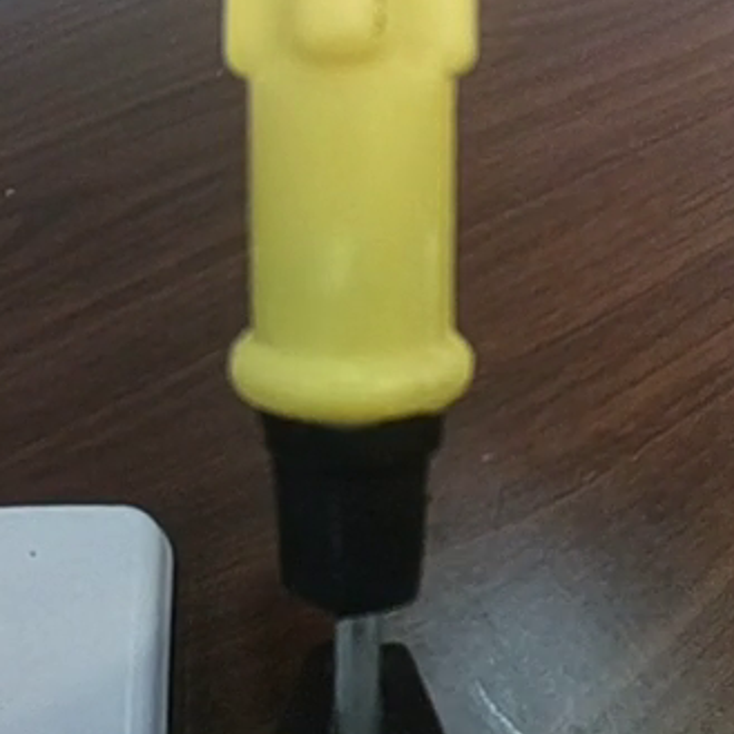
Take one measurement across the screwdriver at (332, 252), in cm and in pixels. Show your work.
True size: about 1.5 cm
Endpoints: (250, 252), (454, 252)
Apparent size = 454 - 250 = 204 px
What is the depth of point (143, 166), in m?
0.26
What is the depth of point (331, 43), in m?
0.05
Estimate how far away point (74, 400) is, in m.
0.19
